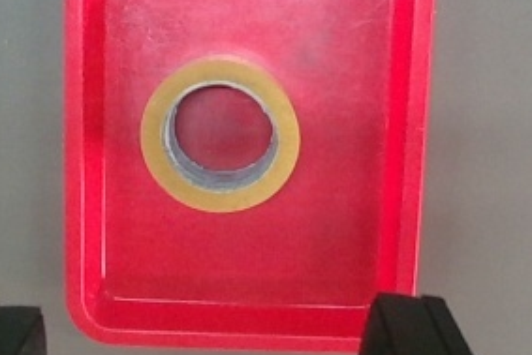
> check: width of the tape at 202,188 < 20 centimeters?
yes
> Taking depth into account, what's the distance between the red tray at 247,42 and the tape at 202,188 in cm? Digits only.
11.6
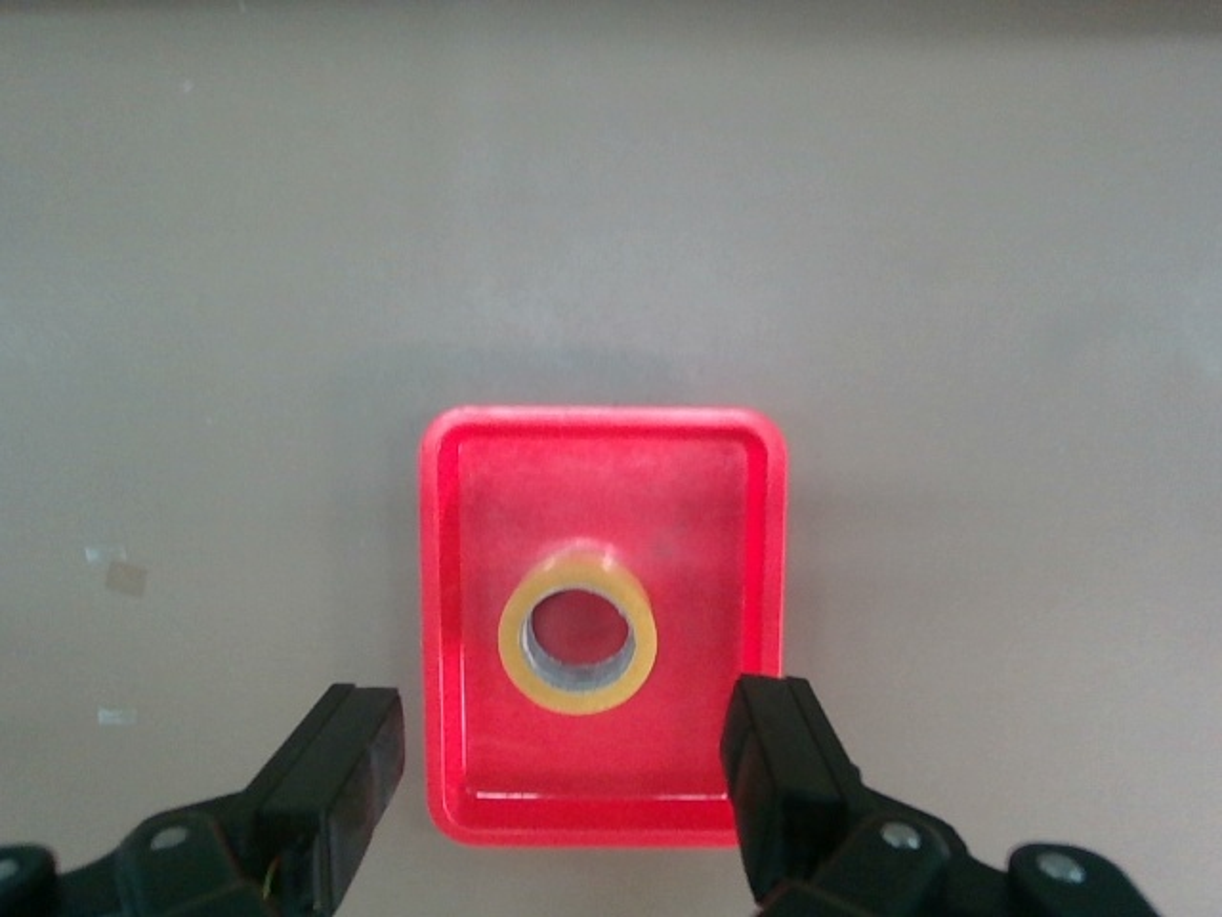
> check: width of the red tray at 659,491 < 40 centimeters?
yes
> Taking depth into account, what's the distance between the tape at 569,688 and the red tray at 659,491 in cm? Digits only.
15.9
